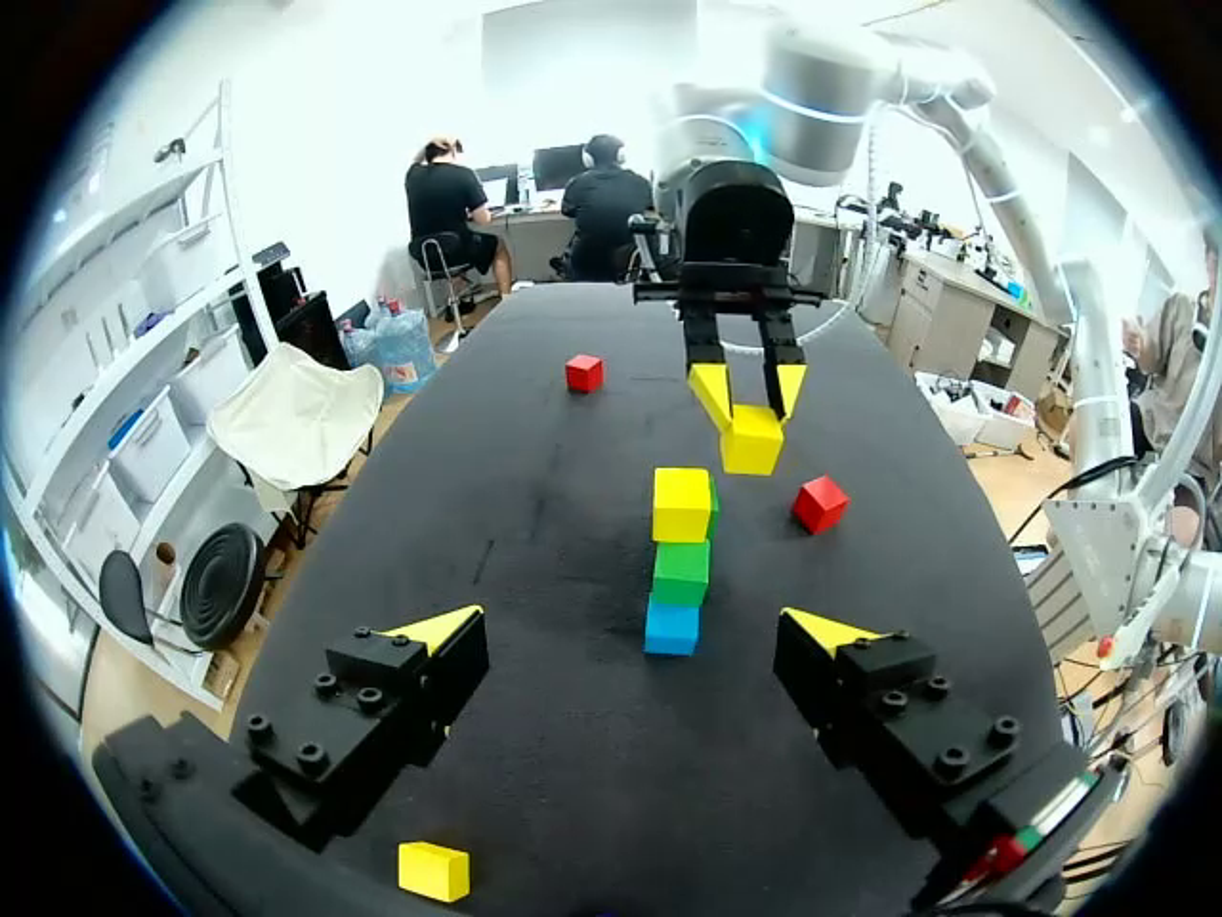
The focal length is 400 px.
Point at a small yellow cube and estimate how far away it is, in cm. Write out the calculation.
Position in the image: (753, 440)
Edges: (751, 405), (751, 472)
Size in pixels = 472 - 405 = 67 px
True size ≈ 4.0 cm
Depth = focal length · true size / size in pixels = 400 · 4.0 / 67 = 23.9 cm
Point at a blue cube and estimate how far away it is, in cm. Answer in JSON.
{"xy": [673, 625], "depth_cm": 21.9}
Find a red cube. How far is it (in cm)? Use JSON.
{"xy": [821, 505], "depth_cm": 28.1}
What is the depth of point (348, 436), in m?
1.079
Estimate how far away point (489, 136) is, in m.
2.117
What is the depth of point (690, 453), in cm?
37.3
